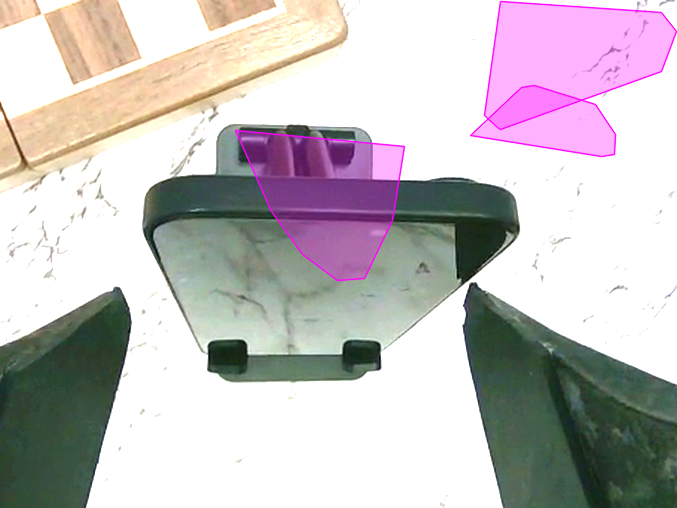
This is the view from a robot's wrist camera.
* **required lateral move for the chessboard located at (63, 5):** left
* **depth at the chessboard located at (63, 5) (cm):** 23.4
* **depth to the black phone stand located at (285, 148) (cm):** 22.6
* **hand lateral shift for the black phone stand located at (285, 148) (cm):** 0.7 left
